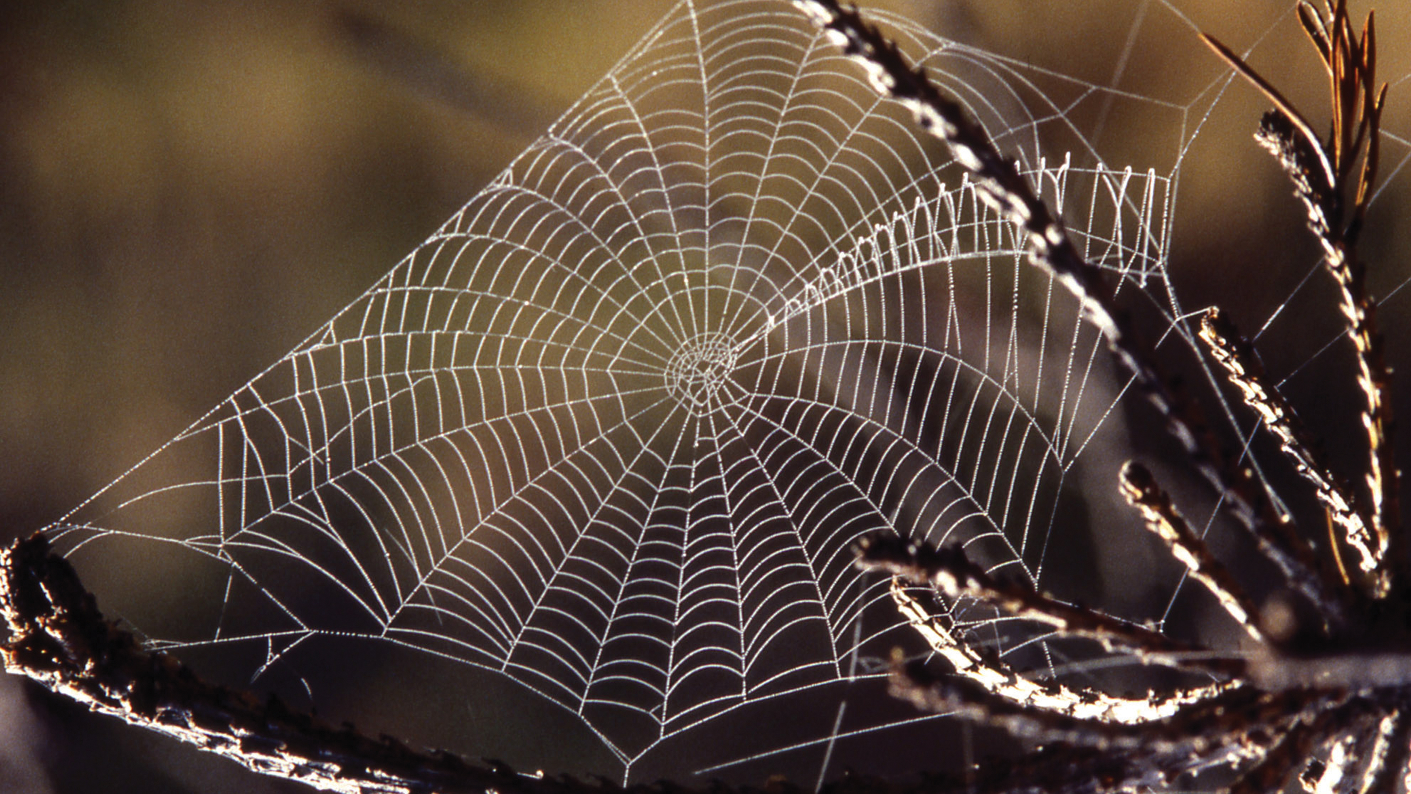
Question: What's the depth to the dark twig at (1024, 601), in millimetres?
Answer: 148

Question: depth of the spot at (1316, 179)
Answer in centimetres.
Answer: 16.4

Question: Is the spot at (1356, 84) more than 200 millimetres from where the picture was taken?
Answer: No

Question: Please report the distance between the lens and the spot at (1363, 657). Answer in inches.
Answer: 5.8

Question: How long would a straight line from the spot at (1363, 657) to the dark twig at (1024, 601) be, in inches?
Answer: 2.0

